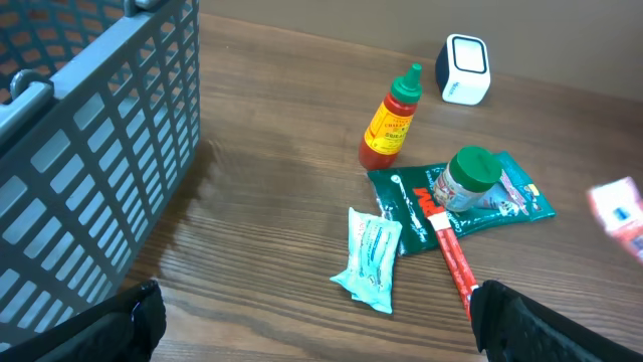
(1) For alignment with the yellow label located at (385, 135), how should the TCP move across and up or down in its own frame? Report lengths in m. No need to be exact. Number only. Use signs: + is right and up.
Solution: 0.09, -0.07
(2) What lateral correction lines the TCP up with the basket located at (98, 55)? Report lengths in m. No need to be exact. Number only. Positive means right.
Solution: -0.13
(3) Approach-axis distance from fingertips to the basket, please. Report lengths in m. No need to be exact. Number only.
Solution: 0.13
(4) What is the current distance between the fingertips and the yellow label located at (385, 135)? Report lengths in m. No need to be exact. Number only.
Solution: 0.40
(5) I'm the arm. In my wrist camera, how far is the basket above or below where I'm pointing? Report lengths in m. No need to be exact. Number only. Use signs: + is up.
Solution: 0.06
